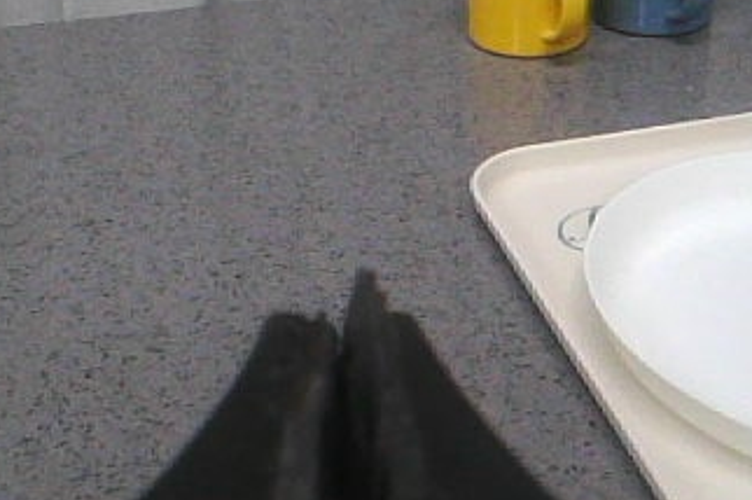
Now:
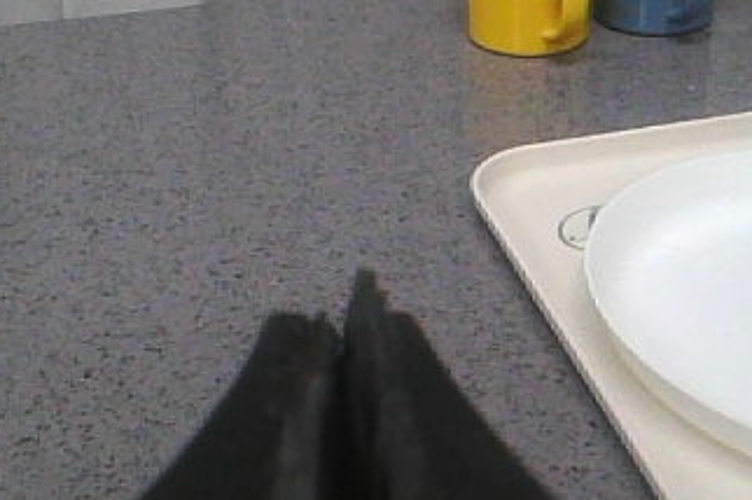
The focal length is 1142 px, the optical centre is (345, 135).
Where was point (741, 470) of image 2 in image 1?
[740, 470]
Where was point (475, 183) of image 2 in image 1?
[474, 184]
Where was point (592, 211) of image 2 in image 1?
[591, 211]
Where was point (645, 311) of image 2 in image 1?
[645, 311]
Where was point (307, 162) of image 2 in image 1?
[307, 163]
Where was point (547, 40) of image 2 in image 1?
[546, 41]
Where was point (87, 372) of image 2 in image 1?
[88, 373]
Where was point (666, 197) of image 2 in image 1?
[666, 197]
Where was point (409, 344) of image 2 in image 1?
on the gripper
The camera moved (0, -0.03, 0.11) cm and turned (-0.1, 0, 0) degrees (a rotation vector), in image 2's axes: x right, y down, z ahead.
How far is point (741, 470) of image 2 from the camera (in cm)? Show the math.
In image 1: (740, 470)
Lens distortion: small
Corrected for the turn = (740, 470) rotated by (0.1, 0, 0) degrees = (740, 468)
Parallax in y = 468 - 470 = -2 px, too small to triangulate
Depth ≈ 34.7 cm
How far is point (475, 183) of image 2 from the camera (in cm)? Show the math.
In image 1: (474, 184)
Lens distortion: small
Corrected for the turn = (474, 184) rotated by (0.1, 0, 0) degrees = (474, 182)
Parallax in x = 474 - 475 = -1 px, too small to triangulate
Depth ≈ 49.1 cm
